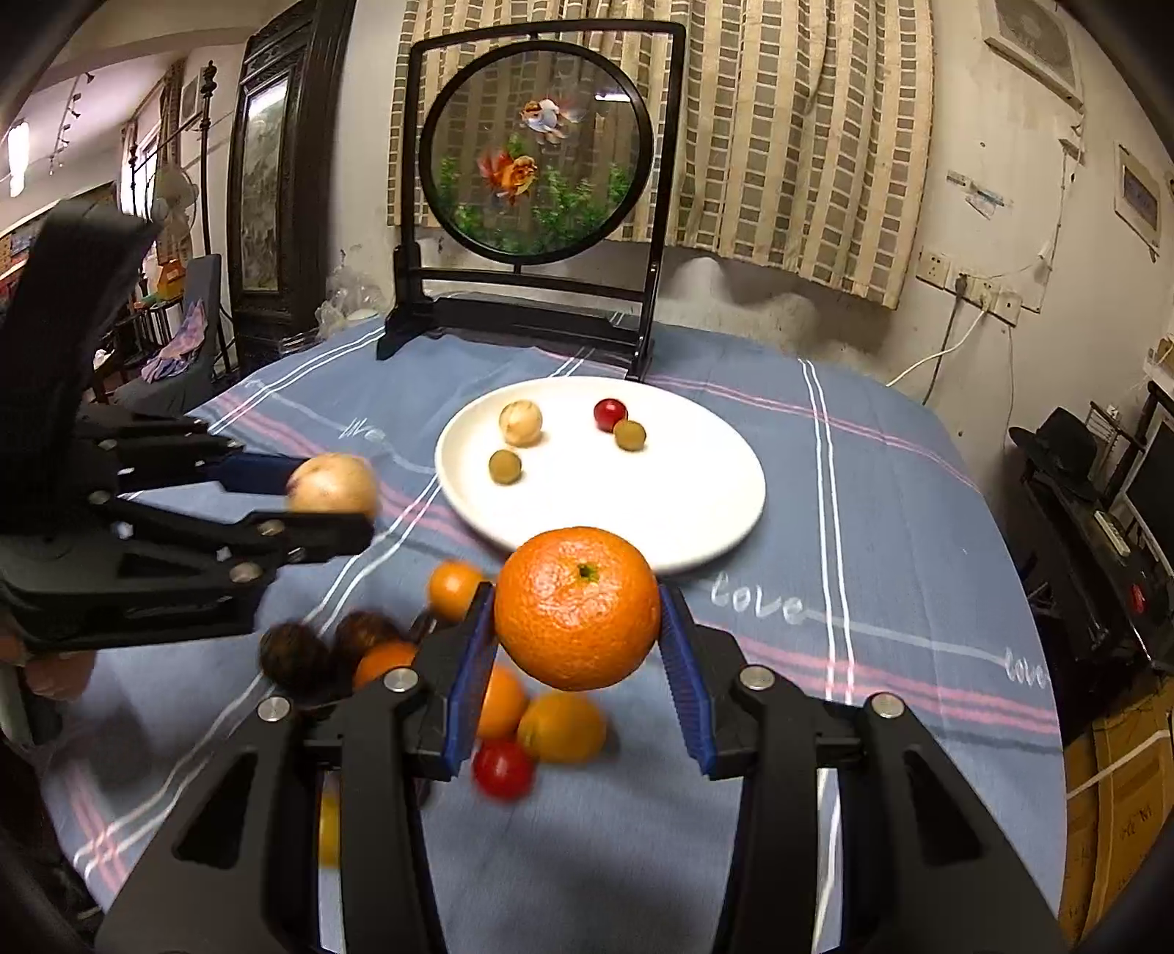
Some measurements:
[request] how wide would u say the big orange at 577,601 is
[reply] 1.6 in
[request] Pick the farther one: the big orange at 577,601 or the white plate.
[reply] the white plate
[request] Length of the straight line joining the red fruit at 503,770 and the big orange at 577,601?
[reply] 4.6 in
